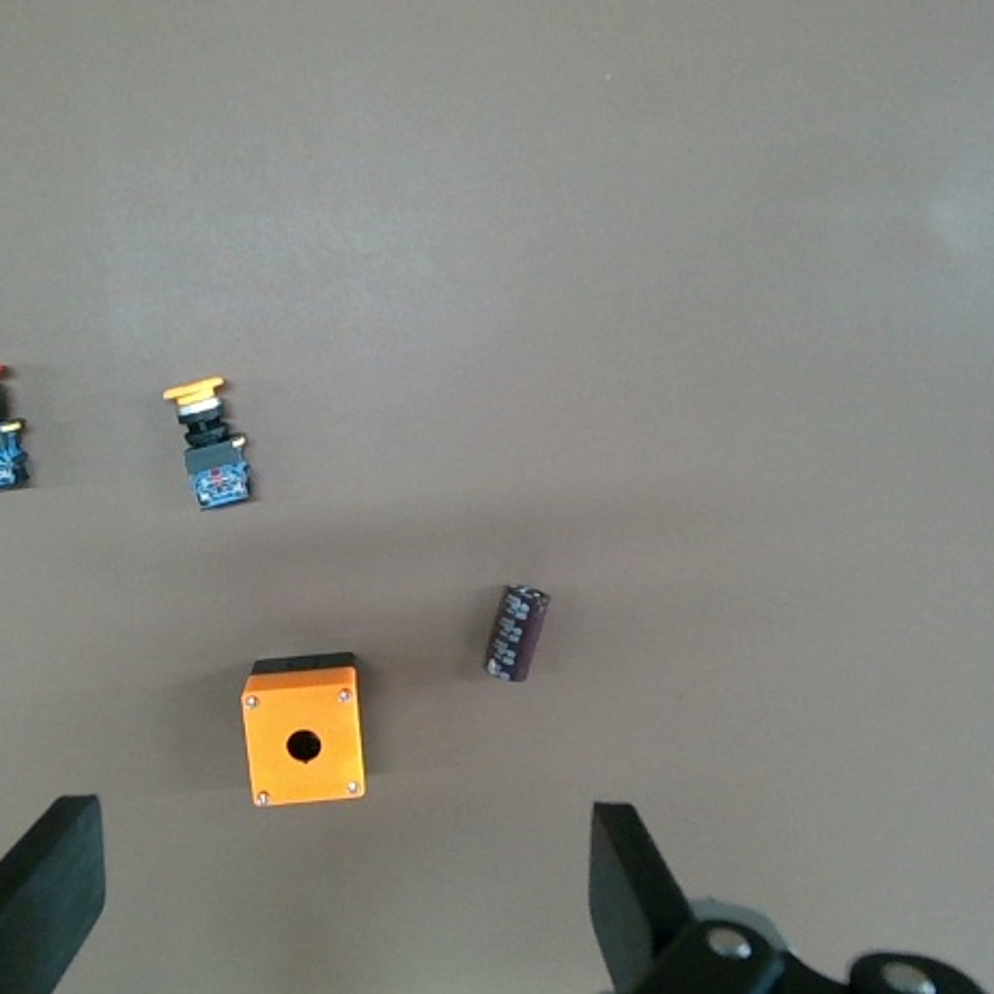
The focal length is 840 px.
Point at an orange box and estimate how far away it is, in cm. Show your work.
Pixel: (302, 719)
Edge pixels: (296, 659), (308, 800)
Size in the image = √((308 − 296)² + (800 − 659)²) = 142 px
True size ≈ 9.2 cm
Distance = focal length × true size / size in the image = 840 × 9.2 / 142 = 54.4 cm
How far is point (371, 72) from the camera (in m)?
0.516
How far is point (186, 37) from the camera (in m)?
0.506
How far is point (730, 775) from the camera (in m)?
0.619
